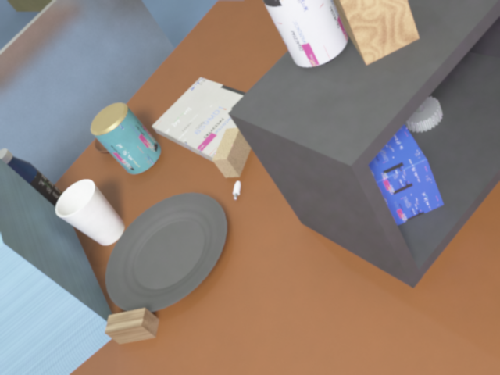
Operator: what's the real distance the block at <132, 326> to the cup at <92, 214>
Robot: 0.207 metres.
Operator: Of pixel <240, 166> and the gear at <425, 116>, which one is farther from the camera?
Robot: Pixel <240, 166>.
Operator: Which is the more faraway one, the cup at <92, 214> or the block at <132, 326>?
Robot: The cup.
Operator: Estimate depth: the plate at <166, 252>.
Robot: 0.829 metres.
Operator: How much distance separates the camera from pixel <380, 298>?
Robot: 0.627 metres.
Operator: Quick sanity check: pixel <209, 87> more than 0.5 metres out from the camera?
Robot: Yes.
Operator: What's the camera's distance to pixel <219, 148>?
Robot: 0.861 metres.
Operator: How far is pixel <53, 362> from me, looking through this camera?
Robot: 0.747 metres.
